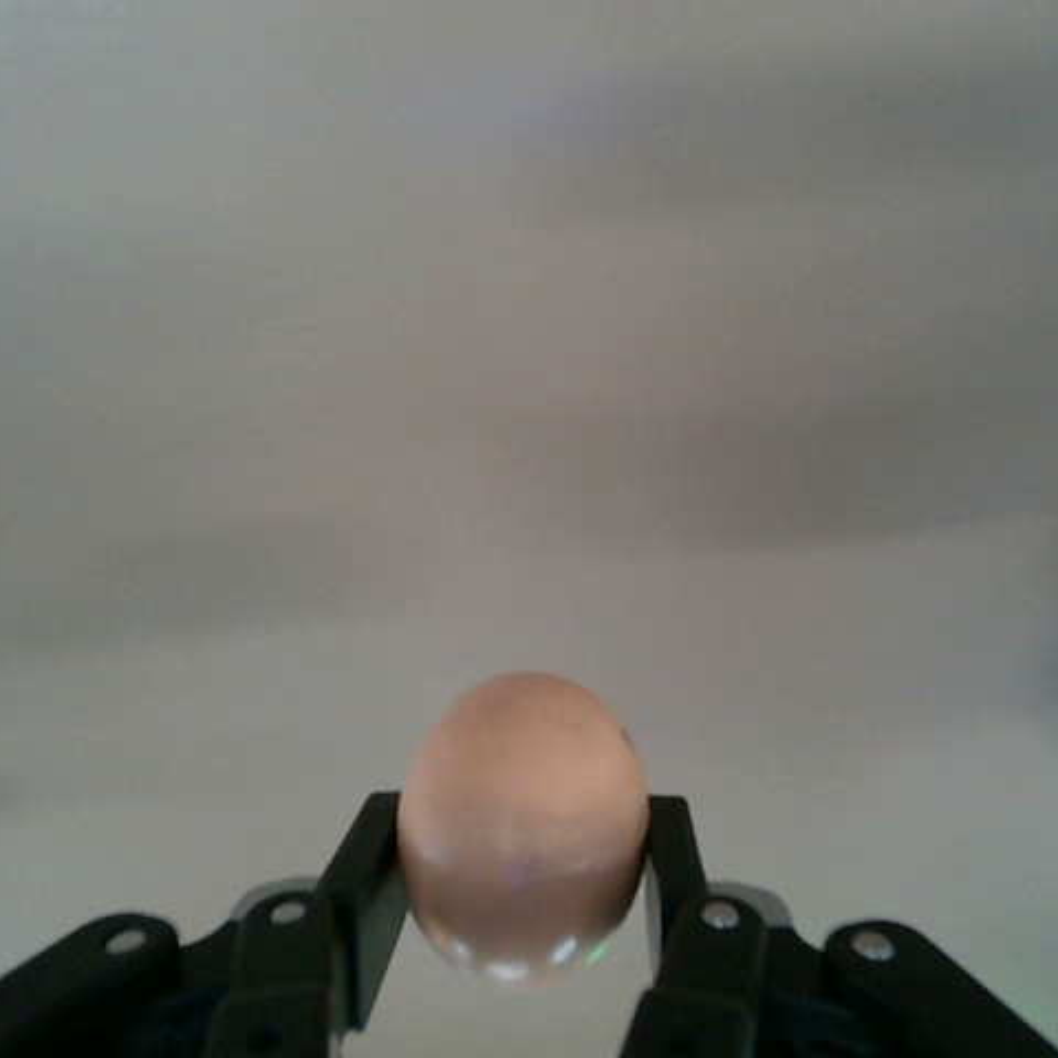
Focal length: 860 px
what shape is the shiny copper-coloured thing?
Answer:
It's a rounded, egg-like shape.
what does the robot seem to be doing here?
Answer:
It seems to be picking up or holding a smooth, brownish rounded object with its gripper.
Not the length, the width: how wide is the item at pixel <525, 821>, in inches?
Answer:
It measures about 1.6 inches.
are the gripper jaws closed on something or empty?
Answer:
They're closed on a smooth, brownish object.
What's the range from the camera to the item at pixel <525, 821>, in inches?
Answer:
It's roughly 5.2 inches from the lens.
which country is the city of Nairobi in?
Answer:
Nairobi is in Kenya.
